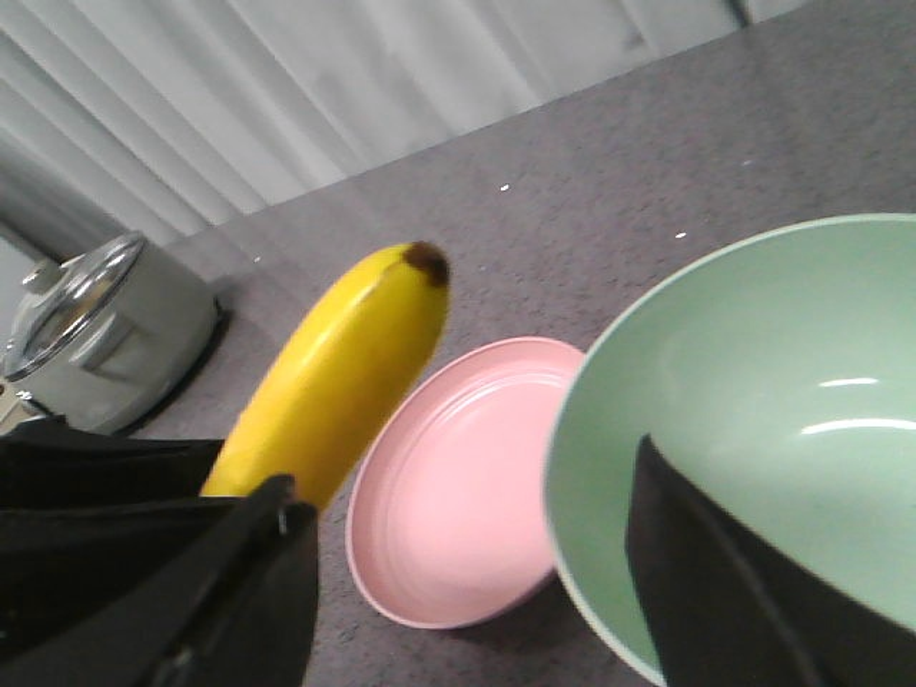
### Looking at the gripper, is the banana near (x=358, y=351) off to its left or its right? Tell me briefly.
Horizontally, the banana near (x=358, y=351) is offset from the gripper to the left.

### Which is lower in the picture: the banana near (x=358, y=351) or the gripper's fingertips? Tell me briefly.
In the picture, the gripper's fingertips appear lower than the banana near (x=358, y=351).

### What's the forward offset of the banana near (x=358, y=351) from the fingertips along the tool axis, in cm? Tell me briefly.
The along-axis distance from the fingertips to the banana near (x=358, y=351) works out to 9.2 cm.

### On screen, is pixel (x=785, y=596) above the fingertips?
No.

